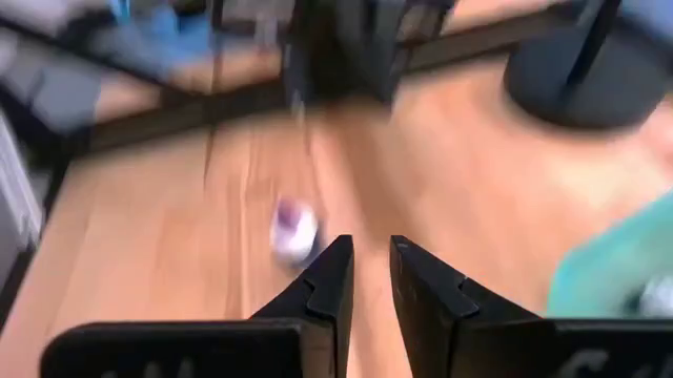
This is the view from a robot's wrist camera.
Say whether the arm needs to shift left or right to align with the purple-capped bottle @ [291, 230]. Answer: Looks like left.
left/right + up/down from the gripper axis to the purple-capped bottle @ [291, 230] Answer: You'd move 1.6 in left and 1.7 in down.
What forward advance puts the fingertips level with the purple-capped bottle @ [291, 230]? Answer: 3.8 in ahead.
